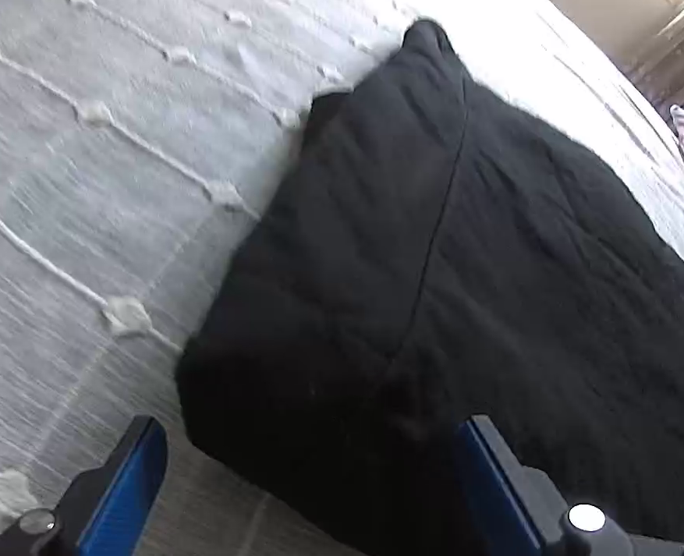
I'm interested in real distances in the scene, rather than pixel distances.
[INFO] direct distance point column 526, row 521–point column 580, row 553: 13 mm
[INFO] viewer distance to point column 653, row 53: 1785 mm
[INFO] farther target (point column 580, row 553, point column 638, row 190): point column 638, row 190
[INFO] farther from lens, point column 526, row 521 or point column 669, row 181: point column 669, row 181
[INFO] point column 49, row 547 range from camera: 61 mm
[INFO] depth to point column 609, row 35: 1948 mm
